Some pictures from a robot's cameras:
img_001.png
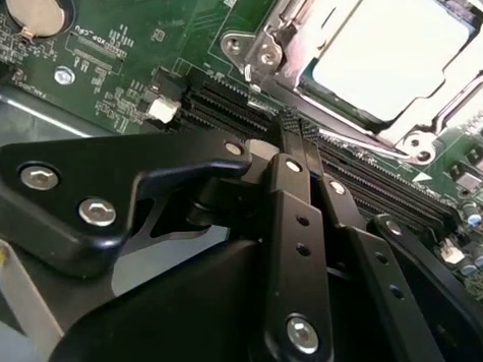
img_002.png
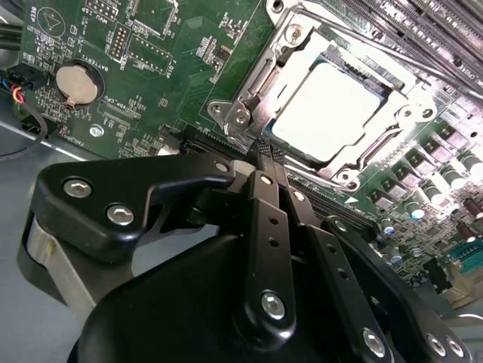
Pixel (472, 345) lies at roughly 0.177 m from the camera.
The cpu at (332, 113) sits 0.148 m from the camera.
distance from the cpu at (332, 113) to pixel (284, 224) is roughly 0.078 m
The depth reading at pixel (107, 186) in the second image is 0.078 m.
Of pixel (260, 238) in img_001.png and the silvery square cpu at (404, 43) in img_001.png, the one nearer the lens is pixel (260, 238) in img_001.png.
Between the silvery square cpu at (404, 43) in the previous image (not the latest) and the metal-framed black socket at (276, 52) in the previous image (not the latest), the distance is 0.044 m.
